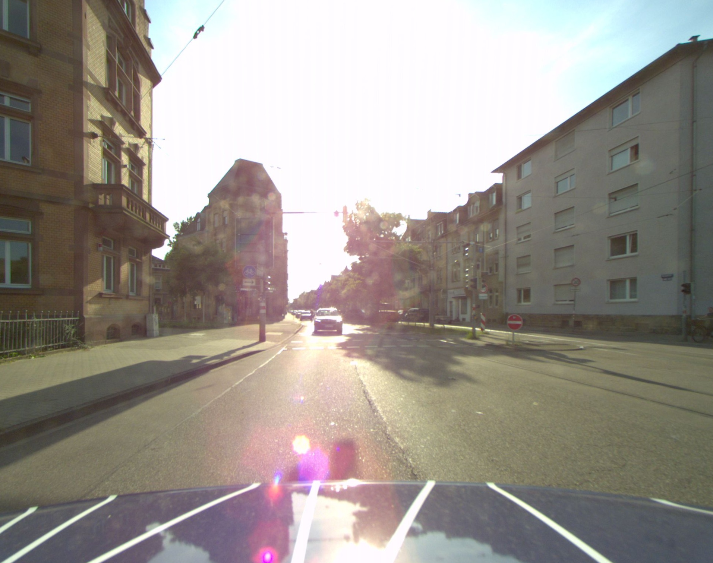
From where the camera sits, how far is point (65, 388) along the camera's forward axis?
5.63 metres

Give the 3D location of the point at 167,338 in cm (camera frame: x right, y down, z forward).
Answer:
(-905, 268, 1500)

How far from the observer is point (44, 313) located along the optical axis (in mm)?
9327

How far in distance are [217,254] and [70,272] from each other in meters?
17.3

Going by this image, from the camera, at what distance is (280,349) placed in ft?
42.8

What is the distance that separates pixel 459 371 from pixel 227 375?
580 centimetres

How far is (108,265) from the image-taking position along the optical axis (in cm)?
1228

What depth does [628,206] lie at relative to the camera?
24.2 m

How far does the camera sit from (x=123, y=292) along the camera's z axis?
41.7 feet

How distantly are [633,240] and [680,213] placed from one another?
2886 mm

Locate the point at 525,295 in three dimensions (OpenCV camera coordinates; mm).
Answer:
(16340, 1554, 35849)

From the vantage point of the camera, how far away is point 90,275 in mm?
10533

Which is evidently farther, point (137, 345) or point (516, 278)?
point (516, 278)

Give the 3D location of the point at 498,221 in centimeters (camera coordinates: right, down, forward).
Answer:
(1424, -594, 3764)

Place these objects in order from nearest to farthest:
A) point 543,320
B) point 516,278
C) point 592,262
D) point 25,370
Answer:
point 25,370 → point 592,262 → point 543,320 → point 516,278

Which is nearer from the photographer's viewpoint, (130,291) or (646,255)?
(130,291)

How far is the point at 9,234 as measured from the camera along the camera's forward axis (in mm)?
9114

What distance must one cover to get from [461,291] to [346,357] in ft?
116

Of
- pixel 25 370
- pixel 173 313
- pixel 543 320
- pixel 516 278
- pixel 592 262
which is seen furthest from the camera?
pixel 173 313

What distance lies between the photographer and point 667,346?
1583 centimetres

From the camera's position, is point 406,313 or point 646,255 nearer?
point 646,255

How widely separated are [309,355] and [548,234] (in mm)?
26272

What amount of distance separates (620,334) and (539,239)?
36.7ft
